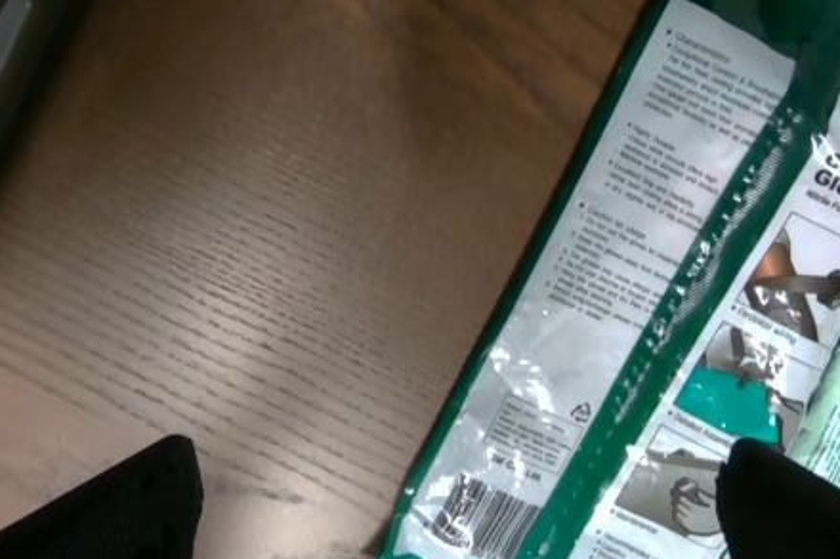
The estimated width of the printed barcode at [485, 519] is 3.5 cm.
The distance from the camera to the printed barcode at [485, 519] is 25.1 cm.
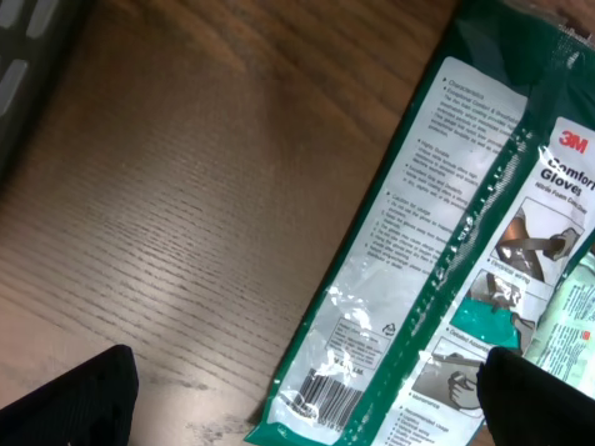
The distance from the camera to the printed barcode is 25.1 cm.
